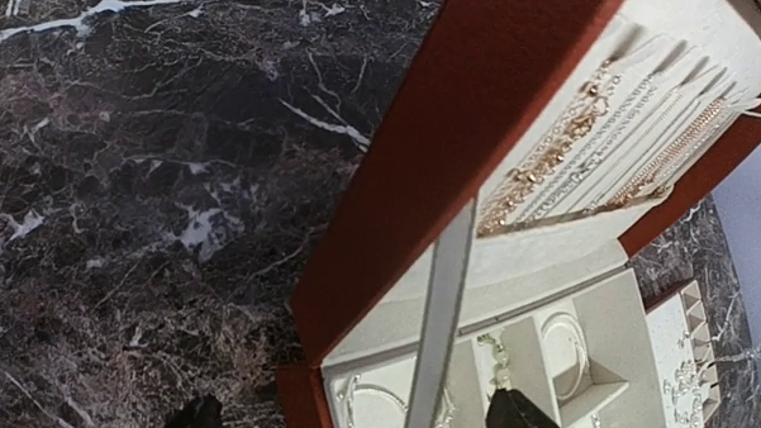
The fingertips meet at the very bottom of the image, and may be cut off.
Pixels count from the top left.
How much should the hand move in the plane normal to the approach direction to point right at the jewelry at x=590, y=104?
right by 5.9 centimeters, up by 6.7 centimeters
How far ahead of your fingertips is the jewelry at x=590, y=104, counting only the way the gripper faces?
approximately 3.6 centimeters
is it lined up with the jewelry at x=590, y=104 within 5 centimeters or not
nope
